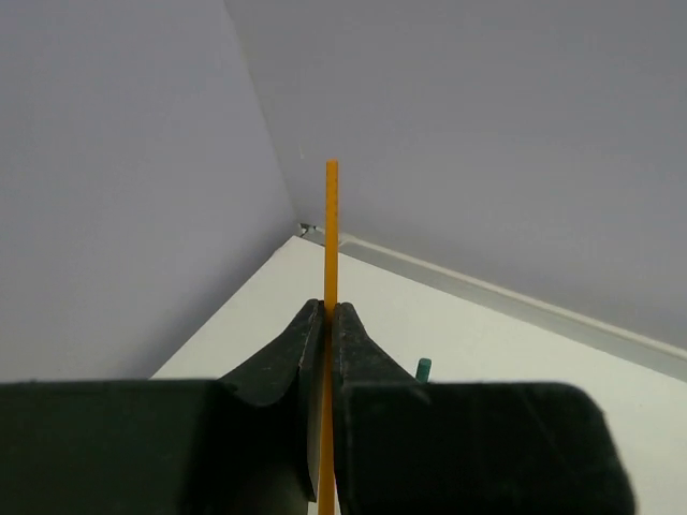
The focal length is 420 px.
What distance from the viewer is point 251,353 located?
0.416 metres

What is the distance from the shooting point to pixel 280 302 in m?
0.457

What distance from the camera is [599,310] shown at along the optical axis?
37.0cm

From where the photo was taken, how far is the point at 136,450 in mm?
31

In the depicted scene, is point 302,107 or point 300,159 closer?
point 302,107

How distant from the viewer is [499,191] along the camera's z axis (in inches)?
13.71

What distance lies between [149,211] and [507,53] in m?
0.326

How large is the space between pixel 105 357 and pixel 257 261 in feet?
0.655

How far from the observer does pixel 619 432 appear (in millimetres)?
307

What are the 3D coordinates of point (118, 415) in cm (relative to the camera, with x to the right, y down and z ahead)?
(-1.8, 1.2, 3.2)

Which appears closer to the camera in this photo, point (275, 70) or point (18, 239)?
point (18, 239)

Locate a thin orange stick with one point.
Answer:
[331, 225]

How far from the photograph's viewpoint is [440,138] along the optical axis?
34.6 centimetres

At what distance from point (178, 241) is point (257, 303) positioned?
0.104 meters

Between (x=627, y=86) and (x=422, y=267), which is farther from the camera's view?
(x=422, y=267)

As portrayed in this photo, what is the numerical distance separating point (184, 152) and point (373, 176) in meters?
0.185

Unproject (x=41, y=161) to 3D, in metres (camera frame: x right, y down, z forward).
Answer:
(-0.227, -0.076, 0.308)

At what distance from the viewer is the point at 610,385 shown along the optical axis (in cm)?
33.2
